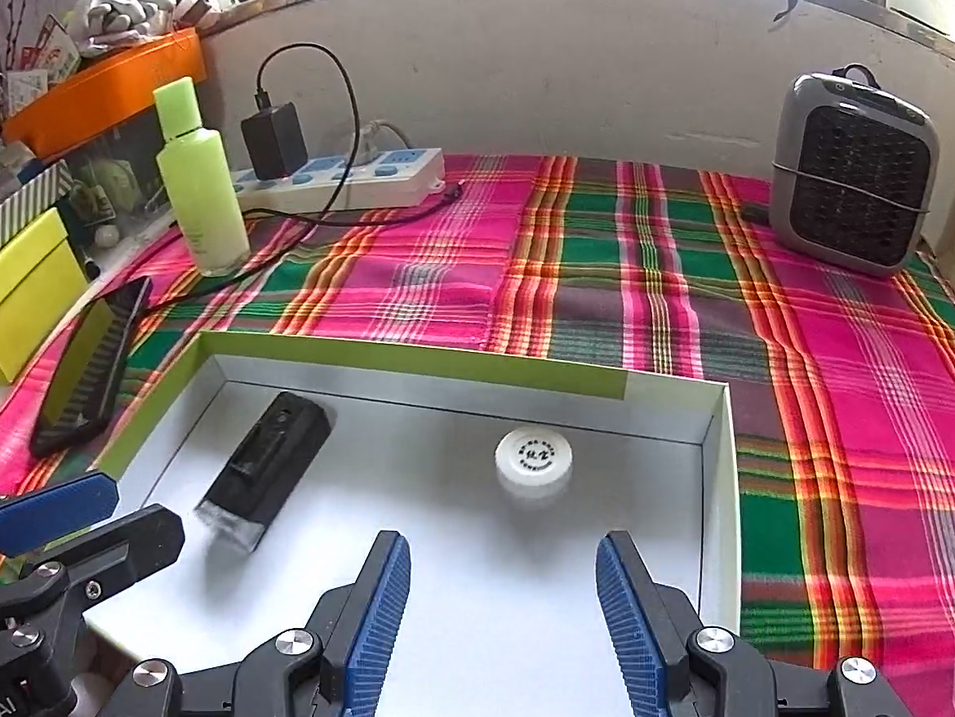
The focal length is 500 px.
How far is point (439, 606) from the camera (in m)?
0.16
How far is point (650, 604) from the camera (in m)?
0.09
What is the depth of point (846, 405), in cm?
20.2
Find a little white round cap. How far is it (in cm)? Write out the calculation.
Location: (535, 458)
Opposite edges: (495, 464), (571, 464)
Apparent size = 571 - 495 = 76 px
Actual size ≈ 2.6 cm
Distance = focal length · actual size / apparent size = 500 · 2.6 / 76 = 17.1 cm
